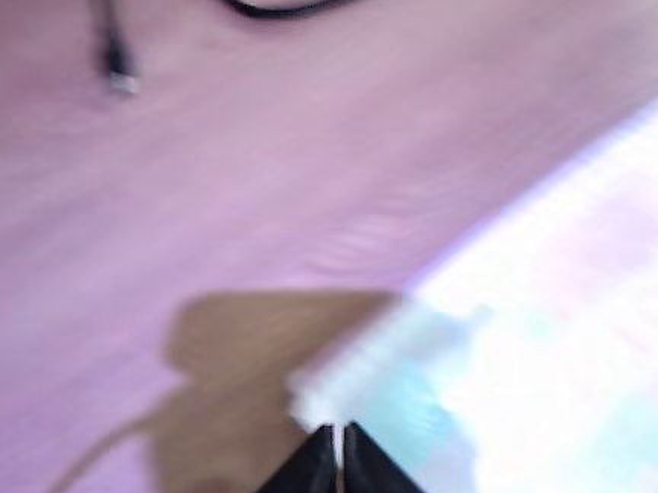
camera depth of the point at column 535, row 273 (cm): 23.1
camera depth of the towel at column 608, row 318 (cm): 22.2
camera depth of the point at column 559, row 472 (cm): 20.3
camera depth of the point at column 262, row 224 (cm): 25.0
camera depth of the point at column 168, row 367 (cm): 22.9
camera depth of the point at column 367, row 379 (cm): 22.1
